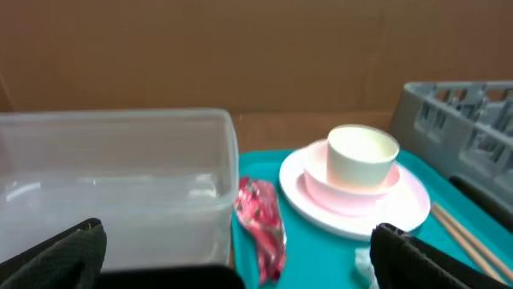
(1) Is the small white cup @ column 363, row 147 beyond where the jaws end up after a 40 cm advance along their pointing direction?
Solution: No.
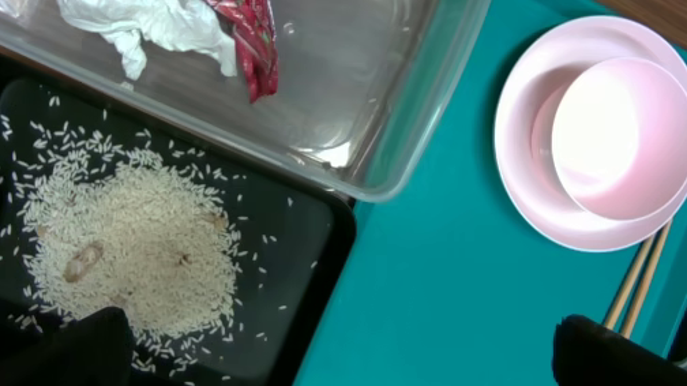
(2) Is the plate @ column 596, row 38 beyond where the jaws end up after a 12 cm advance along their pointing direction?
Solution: Yes.
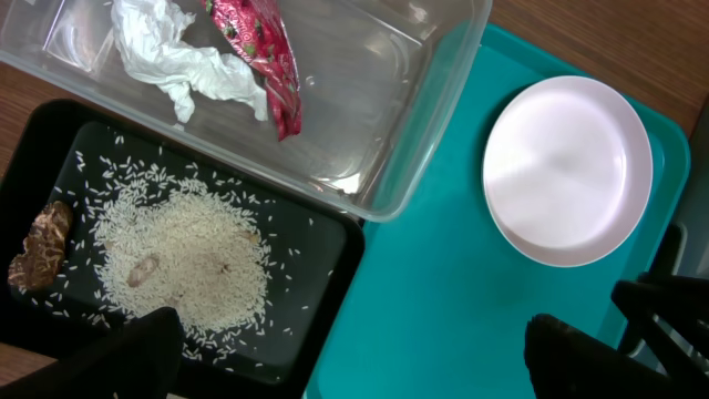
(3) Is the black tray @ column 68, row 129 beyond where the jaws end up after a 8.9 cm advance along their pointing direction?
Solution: Yes.
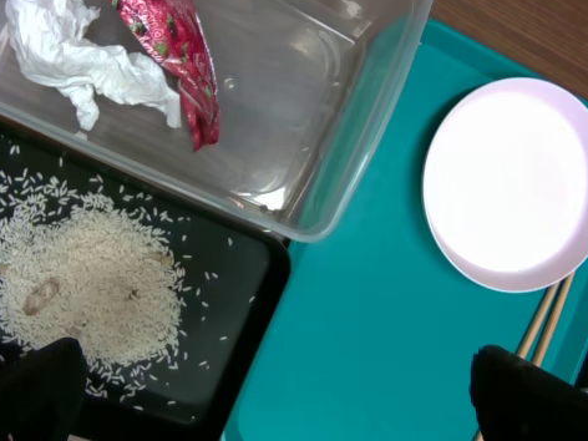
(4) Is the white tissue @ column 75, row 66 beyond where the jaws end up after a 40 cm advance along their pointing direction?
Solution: No.
